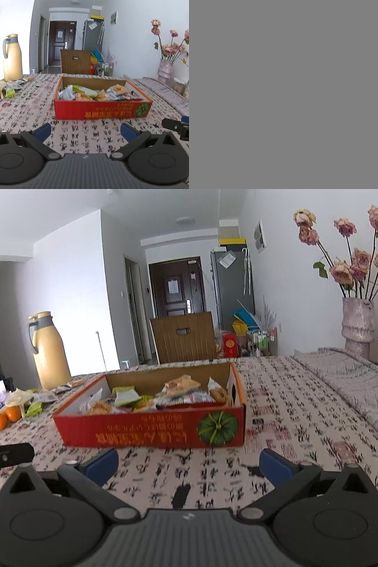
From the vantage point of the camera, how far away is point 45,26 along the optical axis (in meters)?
3.220

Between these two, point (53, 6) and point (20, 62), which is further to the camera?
point (53, 6)

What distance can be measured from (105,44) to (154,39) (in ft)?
6.255

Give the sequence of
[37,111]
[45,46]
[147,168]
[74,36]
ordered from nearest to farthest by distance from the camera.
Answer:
[147,168], [37,111], [45,46], [74,36]

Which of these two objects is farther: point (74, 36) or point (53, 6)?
point (74, 36)

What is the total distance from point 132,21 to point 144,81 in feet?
3.881

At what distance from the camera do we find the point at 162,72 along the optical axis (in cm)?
76.5

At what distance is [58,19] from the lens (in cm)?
366.4

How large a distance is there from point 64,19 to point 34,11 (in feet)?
7.003

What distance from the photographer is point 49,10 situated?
3.199 m

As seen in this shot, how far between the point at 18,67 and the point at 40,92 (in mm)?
303

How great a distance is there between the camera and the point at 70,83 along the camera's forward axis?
491mm

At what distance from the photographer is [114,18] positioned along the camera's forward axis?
77.13 inches

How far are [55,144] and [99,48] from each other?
3.180 meters

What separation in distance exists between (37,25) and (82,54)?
2502mm

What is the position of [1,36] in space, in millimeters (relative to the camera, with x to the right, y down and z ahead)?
(-2414, -1578, 1774)

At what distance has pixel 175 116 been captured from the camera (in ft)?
1.290

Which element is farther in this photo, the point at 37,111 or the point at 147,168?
the point at 37,111

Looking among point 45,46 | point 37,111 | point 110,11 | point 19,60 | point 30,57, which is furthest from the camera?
point 45,46

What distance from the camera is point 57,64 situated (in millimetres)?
4499

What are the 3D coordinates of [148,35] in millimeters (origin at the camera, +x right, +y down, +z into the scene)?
(680, -725, 1072)

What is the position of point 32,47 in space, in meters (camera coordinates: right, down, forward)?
(-1.666, -1.302, 2.415)

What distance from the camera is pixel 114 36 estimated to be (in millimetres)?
2101
